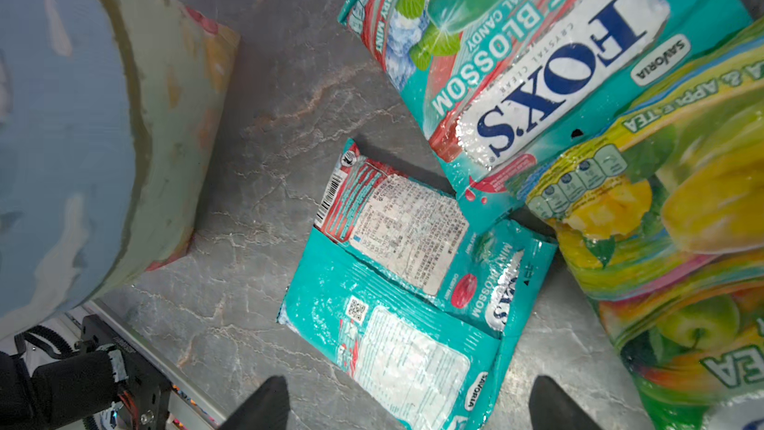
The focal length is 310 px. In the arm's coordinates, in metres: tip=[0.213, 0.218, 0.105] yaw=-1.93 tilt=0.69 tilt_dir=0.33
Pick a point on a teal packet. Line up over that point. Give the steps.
Teal packet: pixel (426, 358)
Going straight down, the gripper lands at: (475, 329)
Gap right in the image ≈ -0.024 m
Gap up in the image ≈ -0.015 m
Image right, in the arm's axes = (cos(yaw), sin(yaw)) = (cos(-1.93), sin(-1.93)) = (-0.352, -0.936)
Image up, in the arm's axes = (-sin(yaw), cos(yaw)) = (0.936, -0.352)
Move = gap right × image right + gap up × image up = -0.024 × (-0.352, -0.936) + (-0.015) × (0.936, -0.352) = (-0.006, 0.028) m
Target = tip + move = (0.213, 0.218) + (-0.006, 0.028) = (0.207, 0.246) m
Distance to move = √((-0.006)² + 0.028²) = 0.029 m
Lined up before moving (within 0.02 m)? 0.029 ≥ 0.02, so no
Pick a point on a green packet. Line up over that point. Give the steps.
Green packet: pixel (697, 207)
Going straight down, the gripper lands at: (475, 329)
Gap right in the image ≈ 0.084 m
Gap up in the image ≈ 0.054 m
Image right, in the arm's axes = (cos(yaw), sin(yaw)) = (cos(-1.93), sin(-1.93)) = (-0.352, -0.936)
Image up, in the arm's axes = (-sin(yaw), cos(yaw)) = (0.936, -0.352)
Move = gap right × image right + gap up × image up = 0.084 × (-0.352, -0.936) + 0.054 × (0.936, -0.352) = (0.021, -0.098) m
Target = tip + move = (0.213, 0.218) + (0.021, -0.098) = (0.234, 0.120) m
Distance to move = √(0.021² + (-0.098)²) = 0.100 m
Lined up before moving (within 0.02 m)? 0.100 ≥ 0.02, so no
